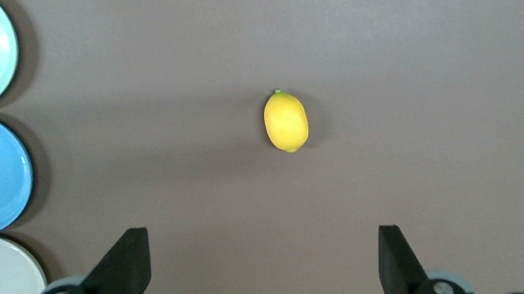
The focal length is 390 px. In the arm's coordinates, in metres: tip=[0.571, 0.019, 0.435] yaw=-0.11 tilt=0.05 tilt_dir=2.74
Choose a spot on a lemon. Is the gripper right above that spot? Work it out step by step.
Lemon: at (284, 114)
Where the gripper would land: (293, 102)
Gap right in the image ≈ -0.012 m
Gap up in the image ≈ -0.015 m
Image right, in the arm's axes = (cos(yaw), sin(yaw)) = (cos(-0.11), sin(-0.11)) = (0.994, -0.110)
Image up, in the arm's axes = (-sin(yaw), cos(yaw)) = (0.110, 0.994)
Move = gap right * image right + gap up * image up = -0.012 * (0.994, -0.110) + (-0.015) * (0.110, 0.994) = (-0.014, -0.014) m
Target = tip + move = (0.571, 0.019) + (-0.014, -0.014) = (0.557, 0.005) m
Distance to move = sqrt((-0.014)^2 + (-0.014)^2) = 0.01980 m
Lined up (within 0.02 m)? 0.01980 < 0.02, so yes
